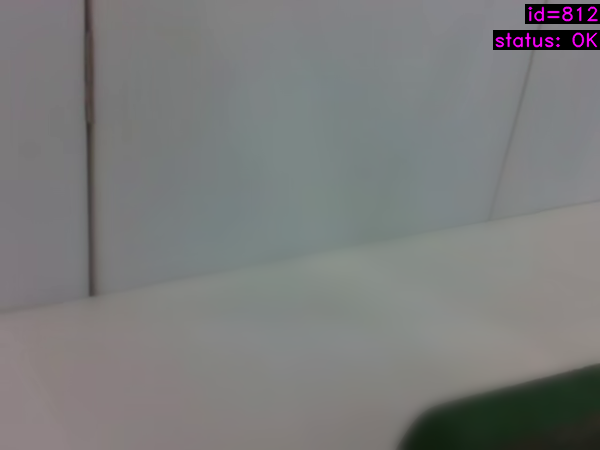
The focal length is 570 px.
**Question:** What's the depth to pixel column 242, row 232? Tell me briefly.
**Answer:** Roughly 39.9 cm.

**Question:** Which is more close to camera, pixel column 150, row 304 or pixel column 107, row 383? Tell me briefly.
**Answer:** Pixel column 107, row 383 is closest.

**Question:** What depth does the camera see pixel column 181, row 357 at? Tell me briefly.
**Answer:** 30.6 cm from the camera.

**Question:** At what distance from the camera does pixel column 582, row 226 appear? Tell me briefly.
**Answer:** The depth is 59.3 cm.

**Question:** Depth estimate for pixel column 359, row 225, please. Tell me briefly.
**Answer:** About 46.3 cm.

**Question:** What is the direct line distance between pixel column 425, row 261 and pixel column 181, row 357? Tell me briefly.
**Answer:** My estimate is 22.9 cm.

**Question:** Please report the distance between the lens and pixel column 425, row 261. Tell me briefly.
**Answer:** Roughly 45.8 cm.

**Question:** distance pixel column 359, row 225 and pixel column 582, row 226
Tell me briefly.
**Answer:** 27.6 cm or so.

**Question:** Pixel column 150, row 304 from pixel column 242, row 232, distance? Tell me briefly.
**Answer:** That's roughly 8.2 cm.

